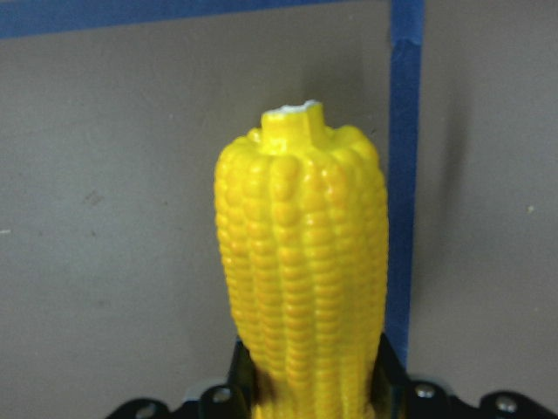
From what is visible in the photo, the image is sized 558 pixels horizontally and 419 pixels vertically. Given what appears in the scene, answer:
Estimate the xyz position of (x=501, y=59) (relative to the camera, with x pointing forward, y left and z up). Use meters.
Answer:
(0.128, -0.070, 0.048)

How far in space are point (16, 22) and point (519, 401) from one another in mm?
176

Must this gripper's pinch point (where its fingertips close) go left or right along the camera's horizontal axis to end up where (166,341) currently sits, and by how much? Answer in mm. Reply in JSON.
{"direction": "left", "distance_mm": 60}

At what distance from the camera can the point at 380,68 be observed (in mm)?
128

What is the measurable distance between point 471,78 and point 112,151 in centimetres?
12.0

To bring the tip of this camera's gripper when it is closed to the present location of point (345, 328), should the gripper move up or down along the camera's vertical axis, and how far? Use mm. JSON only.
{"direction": "up", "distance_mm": 24}

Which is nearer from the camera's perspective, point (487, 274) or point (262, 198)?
point (262, 198)

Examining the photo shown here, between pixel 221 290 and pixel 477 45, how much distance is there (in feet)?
0.404

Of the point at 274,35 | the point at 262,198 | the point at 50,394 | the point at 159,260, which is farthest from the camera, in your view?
the point at 50,394

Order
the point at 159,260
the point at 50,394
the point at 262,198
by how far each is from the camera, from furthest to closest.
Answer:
the point at 50,394 > the point at 159,260 > the point at 262,198

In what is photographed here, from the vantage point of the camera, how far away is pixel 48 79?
127mm

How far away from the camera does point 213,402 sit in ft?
0.356

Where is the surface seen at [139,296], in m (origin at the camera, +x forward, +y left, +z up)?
(0.160, 0.056, -0.034)

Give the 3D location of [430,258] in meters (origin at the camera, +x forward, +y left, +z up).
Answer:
(0.156, -0.058, -0.018)

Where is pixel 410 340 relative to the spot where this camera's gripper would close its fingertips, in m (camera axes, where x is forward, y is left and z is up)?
(0.011, -0.043, 0.003)

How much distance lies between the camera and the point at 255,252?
4.26 inches

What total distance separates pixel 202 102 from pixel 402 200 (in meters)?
0.077

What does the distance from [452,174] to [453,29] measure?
0.047 m

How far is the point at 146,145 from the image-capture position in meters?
0.136

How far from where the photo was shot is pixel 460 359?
17.7 cm

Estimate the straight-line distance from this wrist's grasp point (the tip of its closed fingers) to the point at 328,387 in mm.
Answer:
38

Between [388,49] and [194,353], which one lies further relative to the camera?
[194,353]

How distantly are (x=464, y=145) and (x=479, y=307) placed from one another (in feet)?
0.232

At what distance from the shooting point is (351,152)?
0.106 m

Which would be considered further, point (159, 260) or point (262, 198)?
point (159, 260)

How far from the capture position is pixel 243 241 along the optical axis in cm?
11.0

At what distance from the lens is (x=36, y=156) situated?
137 mm
